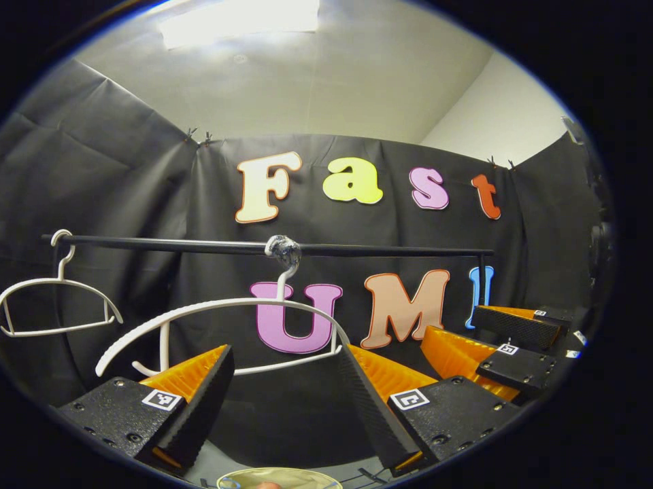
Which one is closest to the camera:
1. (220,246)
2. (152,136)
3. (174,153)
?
(220,246)

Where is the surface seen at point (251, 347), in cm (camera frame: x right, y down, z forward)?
(-23.9, 40.0, 62.8)

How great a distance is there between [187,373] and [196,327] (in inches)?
27.81

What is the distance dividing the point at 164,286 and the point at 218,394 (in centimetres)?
73.4

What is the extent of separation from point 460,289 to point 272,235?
0.760 meters

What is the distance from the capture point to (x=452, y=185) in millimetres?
917

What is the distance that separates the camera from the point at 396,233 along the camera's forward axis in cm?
75.7

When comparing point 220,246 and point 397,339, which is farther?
point 397,339

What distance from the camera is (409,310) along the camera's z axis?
65.8 cm

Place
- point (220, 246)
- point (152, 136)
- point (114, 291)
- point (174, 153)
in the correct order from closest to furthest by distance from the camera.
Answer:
point (220, 246), point (114, 291), point (152, 136), point (174, 153)

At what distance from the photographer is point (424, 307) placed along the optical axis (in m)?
0.669

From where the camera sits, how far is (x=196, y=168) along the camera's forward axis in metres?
0.820

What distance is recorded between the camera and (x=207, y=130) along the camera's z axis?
966 millimetres

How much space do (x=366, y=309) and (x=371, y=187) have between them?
49.6 centimetres

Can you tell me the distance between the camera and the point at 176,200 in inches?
28.37

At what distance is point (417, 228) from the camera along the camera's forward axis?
802 mm

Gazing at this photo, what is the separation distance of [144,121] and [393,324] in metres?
1.236

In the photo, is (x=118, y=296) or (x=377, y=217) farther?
(x=377, y=217)

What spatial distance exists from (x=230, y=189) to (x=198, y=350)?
2.383 feet

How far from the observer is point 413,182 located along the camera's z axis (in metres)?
0.865

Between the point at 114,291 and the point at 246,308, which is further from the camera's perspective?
the point at 246,308

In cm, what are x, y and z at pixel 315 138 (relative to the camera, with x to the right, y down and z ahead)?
(-2.8, -54.5, 87.8)

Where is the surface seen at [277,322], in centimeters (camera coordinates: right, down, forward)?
(-15.3, 29.4, 66.3)
